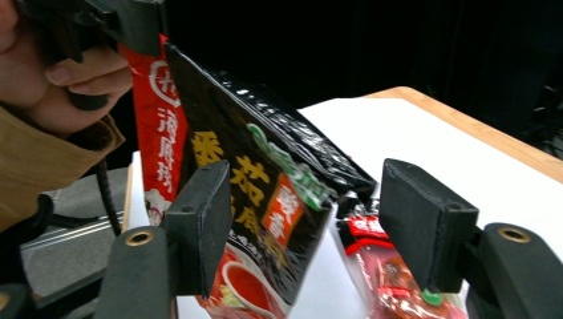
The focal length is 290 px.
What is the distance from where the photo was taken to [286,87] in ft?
4.264

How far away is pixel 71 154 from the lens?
0.928 ft

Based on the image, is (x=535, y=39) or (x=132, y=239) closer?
(x=132, y=239)

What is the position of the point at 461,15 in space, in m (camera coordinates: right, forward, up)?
(0.760, 1.207, 0.607)

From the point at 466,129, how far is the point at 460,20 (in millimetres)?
1039

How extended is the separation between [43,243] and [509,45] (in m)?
2.152

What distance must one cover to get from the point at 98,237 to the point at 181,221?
1.416m

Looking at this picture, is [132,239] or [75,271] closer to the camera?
[132,239]

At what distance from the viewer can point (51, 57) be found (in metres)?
0.212

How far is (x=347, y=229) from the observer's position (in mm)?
302

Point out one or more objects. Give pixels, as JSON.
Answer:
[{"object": "packet", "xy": [266, 200]}]

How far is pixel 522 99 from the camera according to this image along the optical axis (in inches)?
51.27

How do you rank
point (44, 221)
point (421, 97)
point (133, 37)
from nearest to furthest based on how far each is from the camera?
point (133, 37) < point (44, 221) < point (421, 97)

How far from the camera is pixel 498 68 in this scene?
127.4 centimetres

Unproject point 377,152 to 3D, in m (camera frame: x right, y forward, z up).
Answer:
(0.145, 0.432, 0.011)

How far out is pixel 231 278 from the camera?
16.6 centimetres

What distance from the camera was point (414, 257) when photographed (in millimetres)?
78

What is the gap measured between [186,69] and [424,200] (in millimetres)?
107
